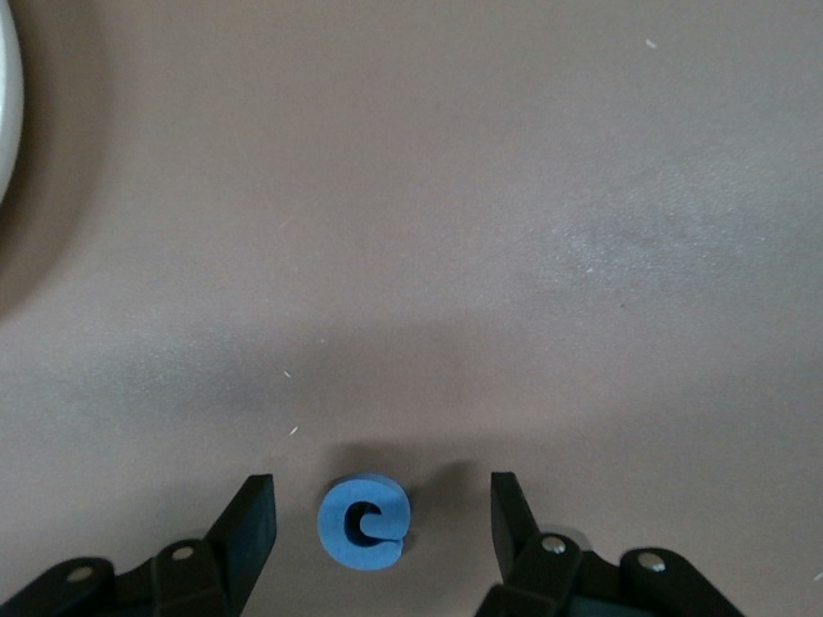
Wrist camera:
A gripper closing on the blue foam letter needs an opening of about 31 millimetres.
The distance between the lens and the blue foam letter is 170 millimetres.
